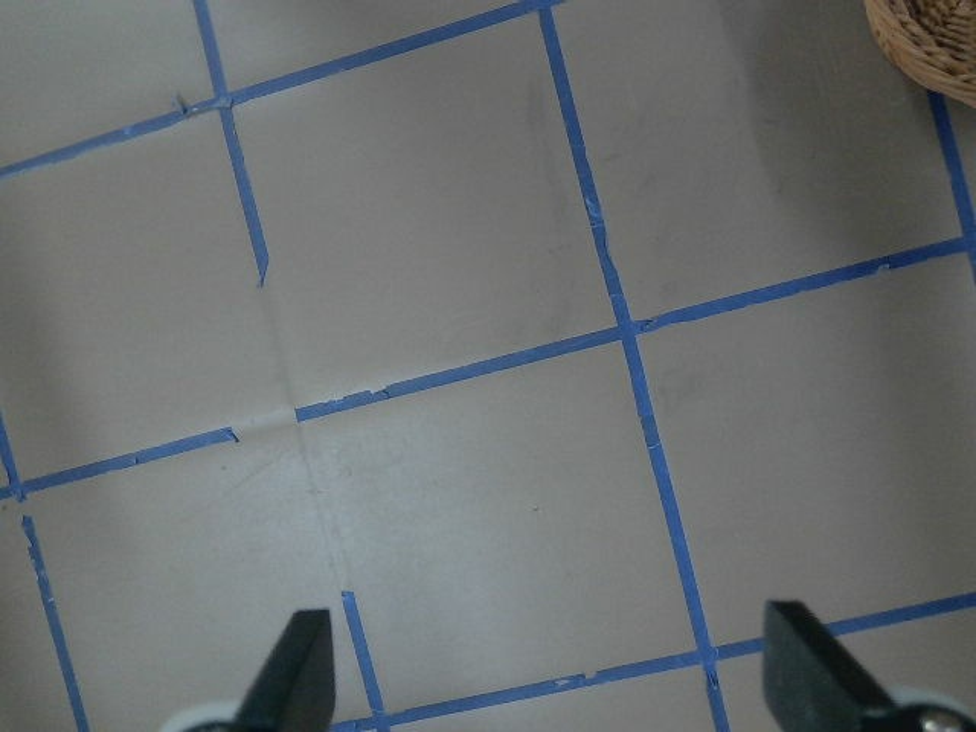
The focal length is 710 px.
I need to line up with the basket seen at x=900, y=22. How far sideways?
The lateral offset of the basket from the gripper fingertips is 22.2 cm to the right.
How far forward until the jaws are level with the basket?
Depth-wise, along the approach, the basket lies in front of the fingers by 27.2 cm.
